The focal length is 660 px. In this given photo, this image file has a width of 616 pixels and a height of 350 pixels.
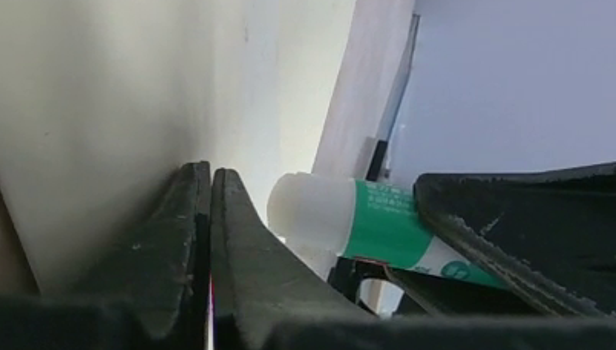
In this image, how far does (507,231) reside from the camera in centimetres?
15.7

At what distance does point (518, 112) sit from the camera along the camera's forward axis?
865 millimetres

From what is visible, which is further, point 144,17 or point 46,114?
point 144,17

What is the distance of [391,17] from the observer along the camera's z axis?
0.525 meters

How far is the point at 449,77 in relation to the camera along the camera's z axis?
855mm

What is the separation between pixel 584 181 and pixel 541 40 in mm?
672

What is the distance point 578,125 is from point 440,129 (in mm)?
162

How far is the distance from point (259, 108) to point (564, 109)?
729 millimetres

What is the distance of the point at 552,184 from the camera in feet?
0.548

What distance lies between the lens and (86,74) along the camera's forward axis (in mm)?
96

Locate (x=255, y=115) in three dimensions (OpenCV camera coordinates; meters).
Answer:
(-0.015, -0.017, 0.189)

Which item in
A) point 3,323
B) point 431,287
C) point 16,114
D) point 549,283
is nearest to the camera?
point 3,323

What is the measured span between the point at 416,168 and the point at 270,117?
0.782 m

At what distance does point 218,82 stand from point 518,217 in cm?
7.5

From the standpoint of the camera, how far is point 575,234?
0.160 meters

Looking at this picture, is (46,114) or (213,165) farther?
(213,165)

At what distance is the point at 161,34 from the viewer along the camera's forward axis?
11.8cm

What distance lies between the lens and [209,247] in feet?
0.338

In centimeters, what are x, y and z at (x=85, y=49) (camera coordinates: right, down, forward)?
(-3.3, -1.8, 9.3)

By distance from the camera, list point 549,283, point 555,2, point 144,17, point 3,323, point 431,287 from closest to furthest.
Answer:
point 3,323 → point 144,17 → point 549,283 → point 431,287 → point 555,2

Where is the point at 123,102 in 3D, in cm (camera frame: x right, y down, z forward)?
(-3.2, -1.2, 11.0)

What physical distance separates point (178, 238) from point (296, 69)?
12.6cm
